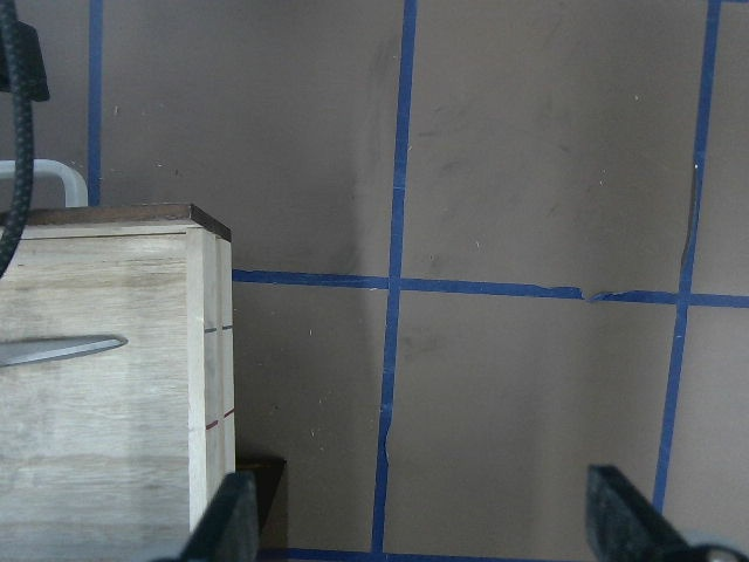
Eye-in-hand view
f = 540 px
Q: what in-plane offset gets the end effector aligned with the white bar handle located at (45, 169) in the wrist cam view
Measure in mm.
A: 201 mm to the left, 106 mm up
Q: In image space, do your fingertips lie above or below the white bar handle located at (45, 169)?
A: below
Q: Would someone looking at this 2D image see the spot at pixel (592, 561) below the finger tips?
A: yes
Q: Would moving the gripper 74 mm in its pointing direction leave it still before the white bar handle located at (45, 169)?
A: yes
